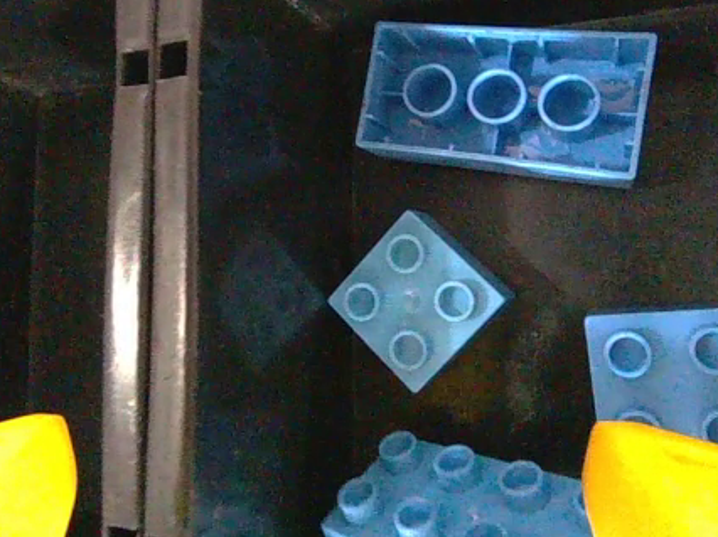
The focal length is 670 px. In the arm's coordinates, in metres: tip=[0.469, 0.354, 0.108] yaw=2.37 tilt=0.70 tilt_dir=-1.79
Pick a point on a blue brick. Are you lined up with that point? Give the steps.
Blue brick: pixel (680, 371)
Going straight down, the gripper lands at: (466, 384)
Gap right in the image ≈ 0.049 m
Gap up in the image ≈ 0.007 m
Image right, in the arm's axes = (cos(yaw), sin(yaw)) = (cos(2.37), sin(2.37)) = (-0.717, 0.697)
Image up, in the arm's axes = (-sin(yaw), cos(yaw)) = (-0.697, -0.717)
Move = gap right × image right + gap up × image up = 0.049 × (-0.717, 0.697) + 0.007 × (-0.697, -0.717) = (-0.040, 0.029) m
Goal = tip + move = (0.469, 0.354) + (-0.040, 0.029) = (0.429, 0.383) m
Distance to move = √((-0.040)² + 0.029²) = 0.049 m
Lined up (within 0.02 m)? 0.049 ≥ 0.02, so no
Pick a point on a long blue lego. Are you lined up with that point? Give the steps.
Long blue lego: pixel (439, 521)
Going straight down, the gripper lands at: (466, 384)
Gap right in the image ≈ 0.000 m
Gap up in the image ≈ -0.025 m
Image right, in the arm's axes = (cos(yaw), sin(yaw)) = (cos(2.37), sin(2.37)) = (-0.717, 0.697)
Image up, in the arm's axes = (-sin(yaw), cos(yaw)) = (-0.697, -0.717)
Move = gap right × image right + gap up × image up = 0.000 × (-0.717, 0.697) + (-0.025) × (-0.697, -0.717) = (0.017, 0.018) m
Goal = tip + move = (0.469, 0.354) + (0.017, 0.018) = (0.486, 0.372) m
Distance to move = √(0.017² + 0.018²) = 0.025 m
Lined up (within 0.02 m)? 0.025 ≥ 0.02, so no
